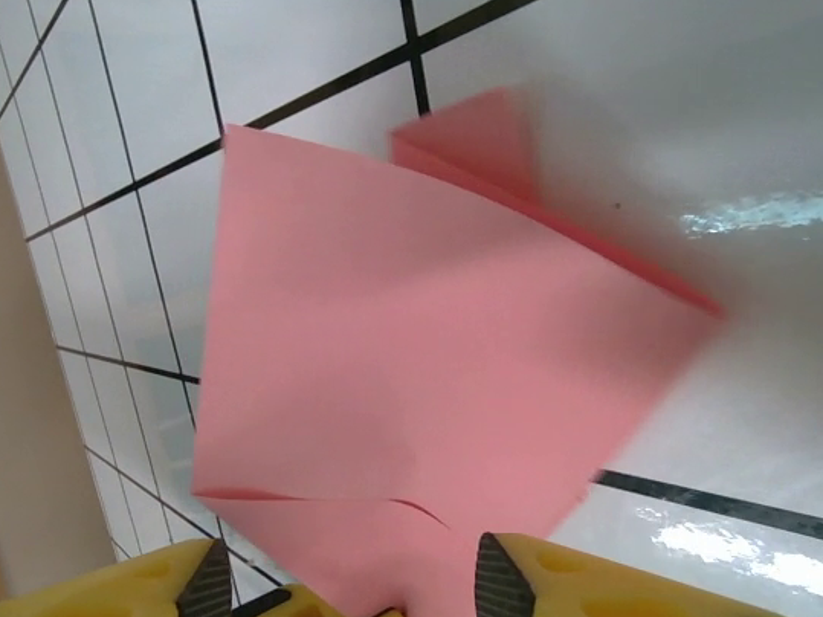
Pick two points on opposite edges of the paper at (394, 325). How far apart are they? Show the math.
True size ≈ 11.5 cm
Edges: (228, 520), (530, 167)
Apparent size = √((530 − 228)² + (520 − 167)²) = 465 px
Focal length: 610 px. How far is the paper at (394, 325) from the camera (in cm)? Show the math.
Distance from the camera = focal length × true size ÷ apparent size = 610 × 11.5 ÷ 465 = 15.1 cm
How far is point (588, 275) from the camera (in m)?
0.12
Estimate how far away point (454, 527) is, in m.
0.17
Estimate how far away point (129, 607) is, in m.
0.07
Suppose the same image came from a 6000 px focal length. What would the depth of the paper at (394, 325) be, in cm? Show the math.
Distance from the camera = focal length × true size ÷ apparent size = 6000 × 11.5 ÷ 465 = 148.4 cm
